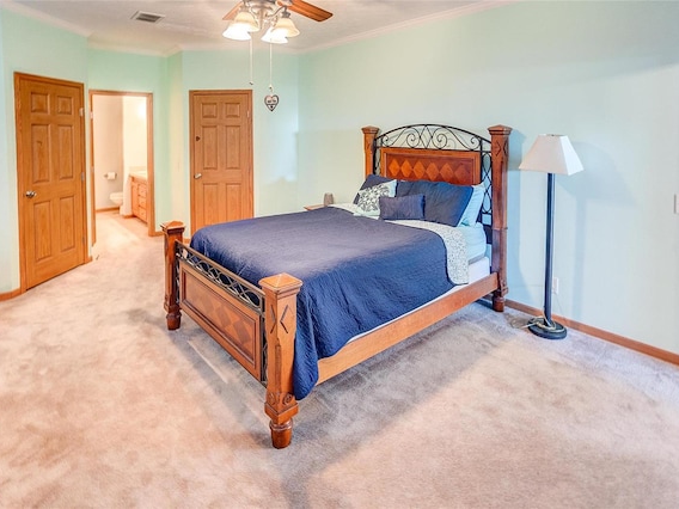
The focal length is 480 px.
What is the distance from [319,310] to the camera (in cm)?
251

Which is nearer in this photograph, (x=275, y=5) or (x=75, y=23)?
(x=275, y=5)

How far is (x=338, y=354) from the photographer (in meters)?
2.68

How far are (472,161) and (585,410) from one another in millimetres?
2272

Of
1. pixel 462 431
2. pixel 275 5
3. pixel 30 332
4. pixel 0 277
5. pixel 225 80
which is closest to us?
pixel 462 431

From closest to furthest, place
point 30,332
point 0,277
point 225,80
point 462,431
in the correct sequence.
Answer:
point 462,431 → point 30,332 → point 0,277 → point 225,80

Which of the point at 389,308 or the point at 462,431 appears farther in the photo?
the point at 389,308

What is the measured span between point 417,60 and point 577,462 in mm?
3793

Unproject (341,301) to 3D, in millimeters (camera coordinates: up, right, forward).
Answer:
(-262, 11, 2660)

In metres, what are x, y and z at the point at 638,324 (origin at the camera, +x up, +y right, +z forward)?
(-0.49, 2.11, 3.35)

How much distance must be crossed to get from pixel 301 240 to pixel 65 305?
2.42 metres

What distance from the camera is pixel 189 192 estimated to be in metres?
6.35

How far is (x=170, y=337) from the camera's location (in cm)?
358

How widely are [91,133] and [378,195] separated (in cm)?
366

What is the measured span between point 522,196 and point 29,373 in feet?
12.5

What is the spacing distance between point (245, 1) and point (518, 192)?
2.55m

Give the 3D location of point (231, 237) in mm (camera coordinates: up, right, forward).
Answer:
(122, -761, 3389)

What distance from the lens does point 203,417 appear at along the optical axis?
2.59m

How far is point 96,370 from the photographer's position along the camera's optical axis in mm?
3090

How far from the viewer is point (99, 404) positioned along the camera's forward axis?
2.71 m

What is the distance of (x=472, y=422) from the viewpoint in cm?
255

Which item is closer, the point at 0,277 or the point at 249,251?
the point at 249,251

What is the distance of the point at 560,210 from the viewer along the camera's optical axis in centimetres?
371
